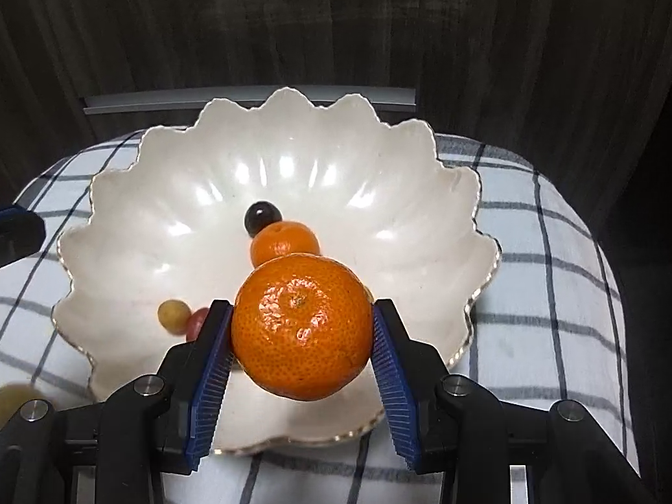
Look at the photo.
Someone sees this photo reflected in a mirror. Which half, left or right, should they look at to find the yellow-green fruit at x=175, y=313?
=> right
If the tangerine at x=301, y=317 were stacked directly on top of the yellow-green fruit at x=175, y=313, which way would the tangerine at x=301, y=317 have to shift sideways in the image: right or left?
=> left
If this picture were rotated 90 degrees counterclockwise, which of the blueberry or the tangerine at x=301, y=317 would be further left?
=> the blueberry
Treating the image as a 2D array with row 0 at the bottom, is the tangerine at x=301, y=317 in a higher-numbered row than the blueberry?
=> no
